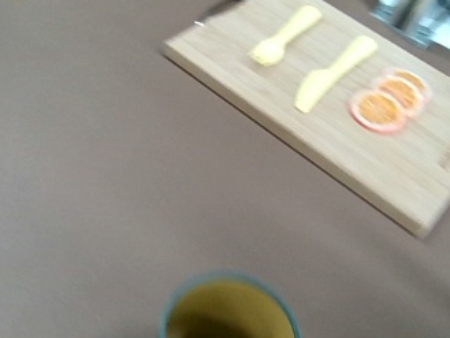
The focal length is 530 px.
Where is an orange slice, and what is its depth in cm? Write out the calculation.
Location: (375, 108)
Endpoints: (359, 93), (396, 130)
Apparent span = sqrt((396 - 359)^2 + (130 - 93)^2) = 52 px
Physical span: about 5.6 cm
Distance from the camera = focal length * physical span / apparent span = 530 * 5.6 / 52 = 57.1 cm
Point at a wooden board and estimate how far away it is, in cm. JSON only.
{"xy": [408, 173], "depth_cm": 52.1}
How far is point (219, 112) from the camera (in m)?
0.552
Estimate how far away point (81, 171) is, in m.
0.478
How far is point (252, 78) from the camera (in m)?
0.566
